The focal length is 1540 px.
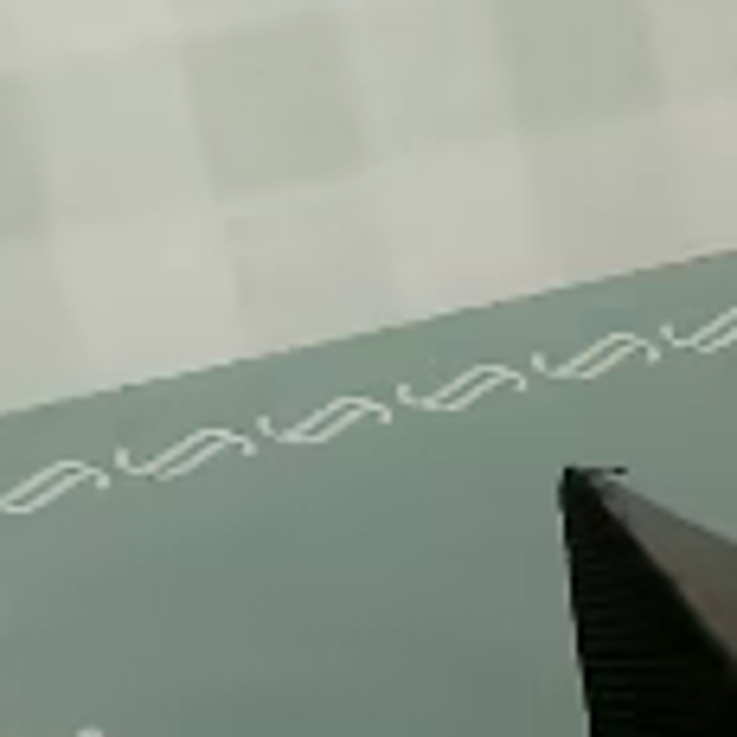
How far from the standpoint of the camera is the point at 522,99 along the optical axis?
38.9 centimetres

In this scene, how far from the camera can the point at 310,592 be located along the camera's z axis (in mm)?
375

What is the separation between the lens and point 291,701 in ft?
1.224

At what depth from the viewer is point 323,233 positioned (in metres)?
0.377

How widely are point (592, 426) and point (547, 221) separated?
53 mm

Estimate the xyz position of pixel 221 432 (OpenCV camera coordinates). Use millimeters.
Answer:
(-35, 15, 371)

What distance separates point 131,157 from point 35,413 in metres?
0.066

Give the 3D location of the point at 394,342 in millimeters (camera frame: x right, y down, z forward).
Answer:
(6, -6, 381)

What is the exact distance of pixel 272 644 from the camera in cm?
37.2

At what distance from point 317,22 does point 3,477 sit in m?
0.134

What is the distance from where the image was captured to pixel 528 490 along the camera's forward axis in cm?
38.7

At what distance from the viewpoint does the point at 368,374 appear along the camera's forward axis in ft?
1.244

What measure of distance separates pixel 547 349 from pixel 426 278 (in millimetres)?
36

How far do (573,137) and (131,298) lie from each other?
119mm

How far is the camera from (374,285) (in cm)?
38.0

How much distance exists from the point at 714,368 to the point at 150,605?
15.4 cm

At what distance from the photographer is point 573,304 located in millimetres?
391

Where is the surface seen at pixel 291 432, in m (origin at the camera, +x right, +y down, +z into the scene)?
(-0.019, 0.016, 0.375)
